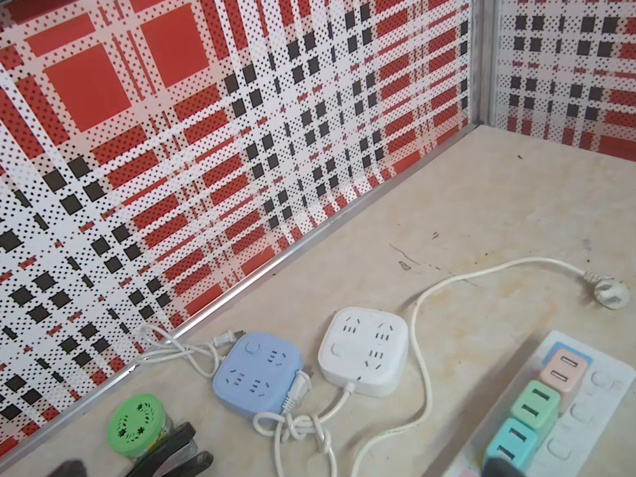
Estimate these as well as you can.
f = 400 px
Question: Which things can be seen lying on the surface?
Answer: Blue and white square power strips, a long white strip with colourful blocks, white cords and plugs, a green-lidded container, a black-handled object

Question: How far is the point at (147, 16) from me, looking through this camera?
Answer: 454 mm.

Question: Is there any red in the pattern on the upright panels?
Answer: Yes, there is red.

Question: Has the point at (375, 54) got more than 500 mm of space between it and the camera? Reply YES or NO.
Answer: YES.

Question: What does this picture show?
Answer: Several power strips with white cords, a green-lidded container and a black-handled object lie on a beige surface.

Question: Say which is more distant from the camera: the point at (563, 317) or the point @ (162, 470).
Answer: The point at (563, 317).

